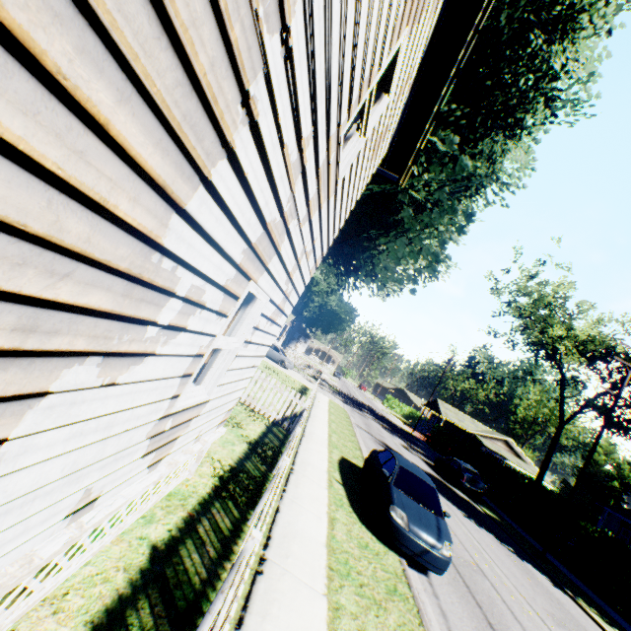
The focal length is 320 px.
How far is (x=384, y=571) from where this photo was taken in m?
6.42

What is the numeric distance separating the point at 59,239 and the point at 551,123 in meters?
18.9

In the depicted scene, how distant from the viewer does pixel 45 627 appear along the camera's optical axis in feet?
9.07

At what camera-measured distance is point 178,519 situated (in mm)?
4828

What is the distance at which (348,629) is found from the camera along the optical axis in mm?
4477

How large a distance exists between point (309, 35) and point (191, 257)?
1.61 metres

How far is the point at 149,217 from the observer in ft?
5.17

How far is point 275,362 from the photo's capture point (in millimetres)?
33469

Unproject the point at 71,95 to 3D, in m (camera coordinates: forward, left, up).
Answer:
(1.00, 0.78, 0.70)

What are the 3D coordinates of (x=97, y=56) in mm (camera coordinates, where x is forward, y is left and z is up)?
(1013, 701, 831)

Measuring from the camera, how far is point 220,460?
23.4ft

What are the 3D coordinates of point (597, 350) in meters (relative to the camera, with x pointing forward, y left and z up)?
(26.27, -23.52, -2.91)

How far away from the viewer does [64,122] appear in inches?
40.4

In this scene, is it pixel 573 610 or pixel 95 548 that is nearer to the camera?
pixel 95 548

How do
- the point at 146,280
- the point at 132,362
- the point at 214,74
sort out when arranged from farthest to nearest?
the point at 132,362 → the point at 146,280 → the point at 214,74

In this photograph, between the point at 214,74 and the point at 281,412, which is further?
the point at 281,412

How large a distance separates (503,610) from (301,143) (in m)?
11.4

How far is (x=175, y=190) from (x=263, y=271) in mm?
1964

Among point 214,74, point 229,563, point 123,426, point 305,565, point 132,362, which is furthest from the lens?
point 305,565

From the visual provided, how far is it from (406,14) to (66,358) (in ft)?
15.0

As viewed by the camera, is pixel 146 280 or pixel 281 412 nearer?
pixel 146 280

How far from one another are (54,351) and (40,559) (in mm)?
1789

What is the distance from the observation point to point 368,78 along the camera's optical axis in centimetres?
341
